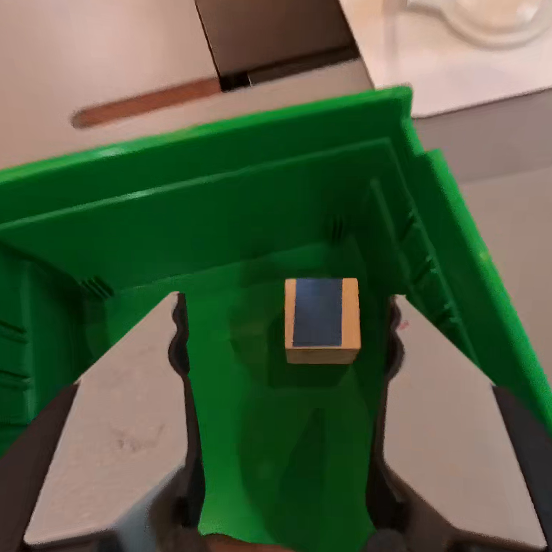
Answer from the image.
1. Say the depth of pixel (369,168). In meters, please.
0.211
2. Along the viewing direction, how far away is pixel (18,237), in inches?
7.8
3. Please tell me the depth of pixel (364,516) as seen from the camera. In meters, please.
0.192
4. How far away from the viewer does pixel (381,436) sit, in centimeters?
7.3
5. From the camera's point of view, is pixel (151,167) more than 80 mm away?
Yes.
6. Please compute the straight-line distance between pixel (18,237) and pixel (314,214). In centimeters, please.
15.5
